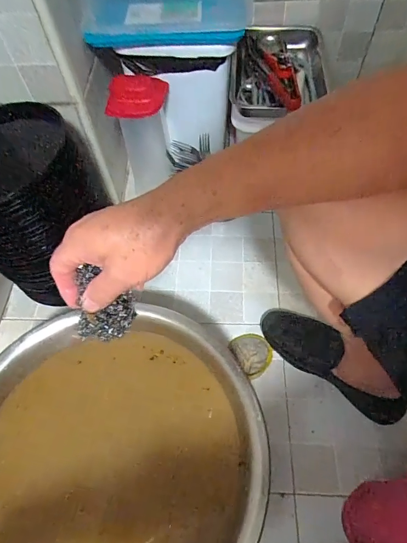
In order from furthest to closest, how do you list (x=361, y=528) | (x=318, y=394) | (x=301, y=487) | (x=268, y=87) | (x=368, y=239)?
(x=268, y=87) → (x=318, y=394) → (x=301, y=487) → (x=361, y=528) → (x=368, y=239)

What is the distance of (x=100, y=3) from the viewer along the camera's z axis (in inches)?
26.57

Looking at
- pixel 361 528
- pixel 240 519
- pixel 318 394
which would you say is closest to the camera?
pixel 240 519

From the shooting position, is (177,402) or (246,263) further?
(246,263)

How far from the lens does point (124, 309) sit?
34.4 centimetres

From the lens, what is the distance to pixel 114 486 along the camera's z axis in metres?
0.549

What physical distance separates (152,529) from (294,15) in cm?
113.6

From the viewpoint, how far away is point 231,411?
1.907ft

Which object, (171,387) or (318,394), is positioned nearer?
(171,387)

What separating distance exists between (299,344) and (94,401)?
14.58 inches

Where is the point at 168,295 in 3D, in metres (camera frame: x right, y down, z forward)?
(-0.076, 0.052, 0.792)

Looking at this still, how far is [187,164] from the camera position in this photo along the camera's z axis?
810mm

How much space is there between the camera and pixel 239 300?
79.7cm

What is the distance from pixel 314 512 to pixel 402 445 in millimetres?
189

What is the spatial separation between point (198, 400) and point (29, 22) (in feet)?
2.090

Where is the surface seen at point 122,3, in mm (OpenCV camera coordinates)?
(-155, -510, 690)

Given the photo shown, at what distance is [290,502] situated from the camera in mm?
603

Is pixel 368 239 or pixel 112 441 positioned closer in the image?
pixel 368 239

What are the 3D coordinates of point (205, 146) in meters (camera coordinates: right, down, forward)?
(0.006, -0.298, 0.864)

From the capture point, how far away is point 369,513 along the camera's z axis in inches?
22.36

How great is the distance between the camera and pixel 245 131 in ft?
2.797

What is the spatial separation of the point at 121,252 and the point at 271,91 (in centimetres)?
70.5

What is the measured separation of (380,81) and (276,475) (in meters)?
0.614
